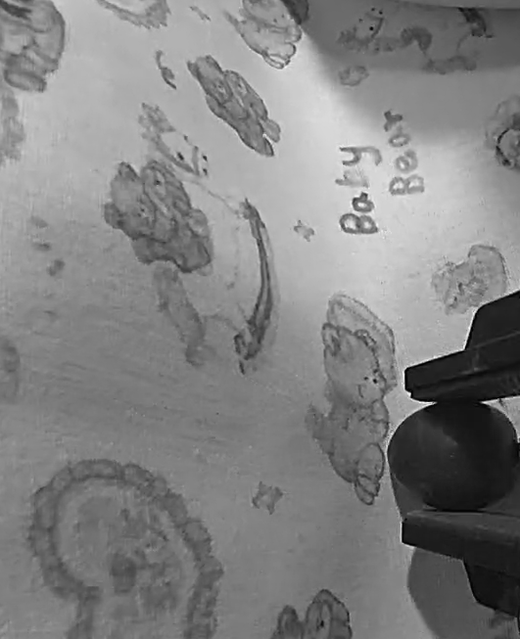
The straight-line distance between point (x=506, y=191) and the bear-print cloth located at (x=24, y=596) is 13.7 centimeters.
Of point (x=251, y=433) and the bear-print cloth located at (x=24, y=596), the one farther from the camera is point (x=251, y=433).
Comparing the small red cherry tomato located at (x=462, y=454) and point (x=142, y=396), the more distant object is the small red cherry tomato located at (x=462, y=454).
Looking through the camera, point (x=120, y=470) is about 7.8 centimeters away.
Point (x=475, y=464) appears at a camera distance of 11.2 centimeters.
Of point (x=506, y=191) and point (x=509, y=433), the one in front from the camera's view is point (x=509, y=433).
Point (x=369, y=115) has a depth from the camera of 16.8 centimeters.
